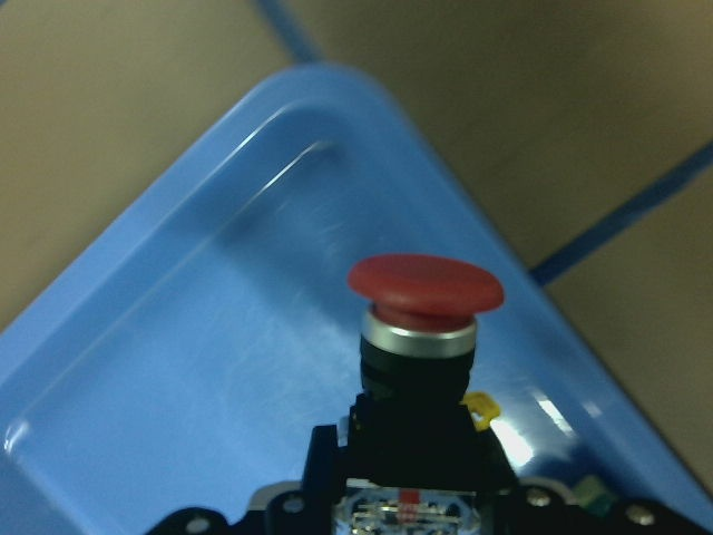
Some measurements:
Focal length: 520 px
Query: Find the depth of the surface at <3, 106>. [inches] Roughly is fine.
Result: Around 9 inches.
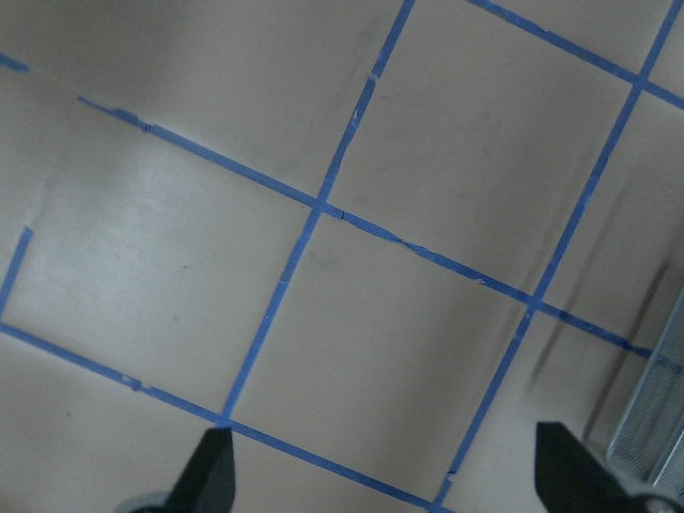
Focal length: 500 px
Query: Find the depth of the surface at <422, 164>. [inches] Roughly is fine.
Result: Around 19 inches.
